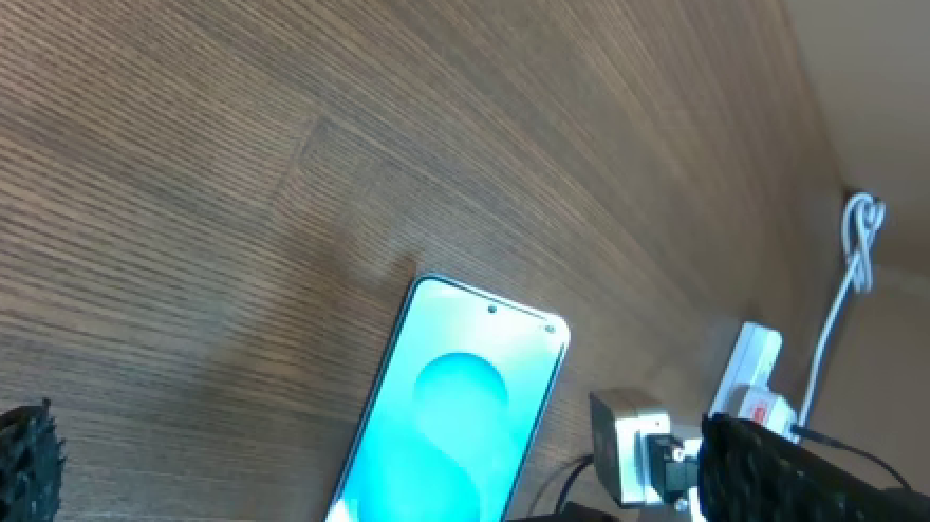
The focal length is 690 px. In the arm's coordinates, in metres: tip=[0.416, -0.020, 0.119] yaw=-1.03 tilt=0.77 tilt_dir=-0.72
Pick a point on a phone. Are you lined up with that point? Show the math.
Phone: pixel (472, 360)
Where the gripper would land if lowered straight down: (63, 239)
Error right in the image ≈ 0.155 m
Error up in the image ≈ -0.080 m
Image right, in the arm's axes = (cos(yaw), sin(yaw)) = (cos(-1.03), sin(-1.03)) = (0.515, -0.857)
Image up, in the arm's axes = (-sin(yaw), cos(yaw)) = (0.857, 0.515)
Move = error right · image right + error up · image up = 0.155 · (0.515, -0.857) + (-0.080) · (0.857, 0.515) = (0.011, -0.174) m
New position = tip + move = (0.416, -0.020) + (0.011, -0.174) = (0.427, -0.194) m
Length of the move = √(0.011² + (-0.174)²) = 0.174 m
Lined up (within 0.02 m)? 0.174 ≥ 0.02, so no
